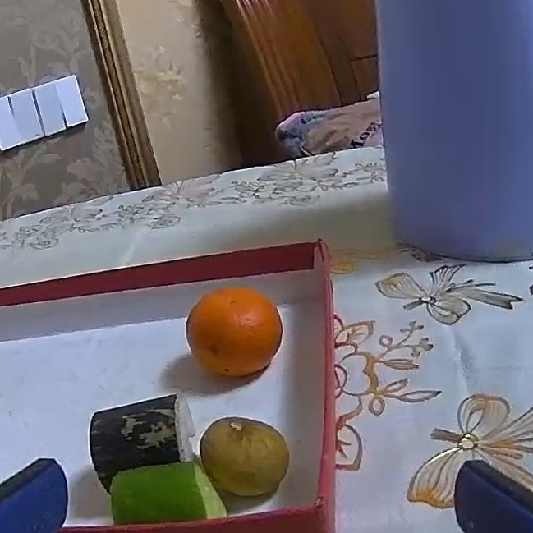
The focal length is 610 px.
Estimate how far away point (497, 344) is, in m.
0.267
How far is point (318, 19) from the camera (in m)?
1.232
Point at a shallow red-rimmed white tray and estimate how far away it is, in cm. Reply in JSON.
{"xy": [38, 356], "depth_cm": 34.2}
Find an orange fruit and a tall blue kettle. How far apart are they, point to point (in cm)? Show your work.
Orange fruit: at (234, 327), depth ≈ 26.7 cm
Tall blue kettle: at (498, 119), depth ≈ 31.3 cm
Difference across the image ≈ 18.5 cm
Depth difference = 31.3 − 26.7 = 4.6 cm
Distance = √(difference across the image² + depth difference²) = √(18.5² + 4.6²) = 19.1 cm
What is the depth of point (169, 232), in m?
0.498
